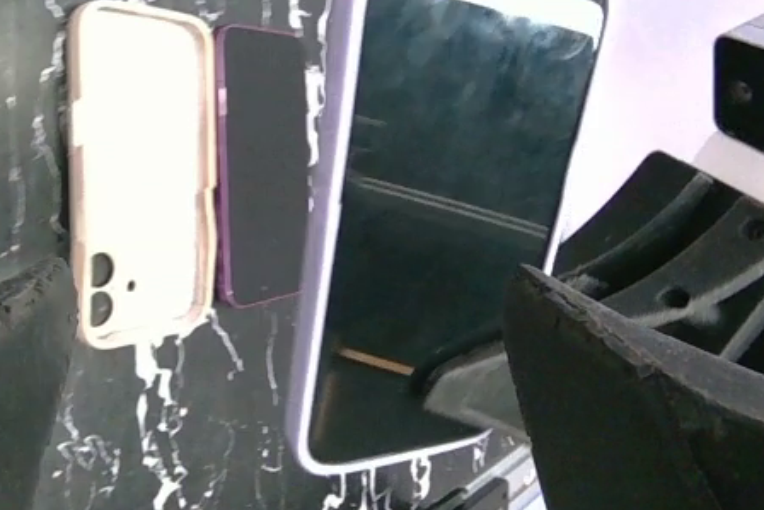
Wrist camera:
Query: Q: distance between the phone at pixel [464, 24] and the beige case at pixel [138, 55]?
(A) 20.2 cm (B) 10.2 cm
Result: A
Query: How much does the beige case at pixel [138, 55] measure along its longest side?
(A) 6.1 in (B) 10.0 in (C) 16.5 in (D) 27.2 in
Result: A
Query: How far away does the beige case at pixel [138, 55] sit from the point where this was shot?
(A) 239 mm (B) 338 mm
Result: B
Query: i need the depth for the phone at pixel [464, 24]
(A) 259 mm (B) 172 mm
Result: B
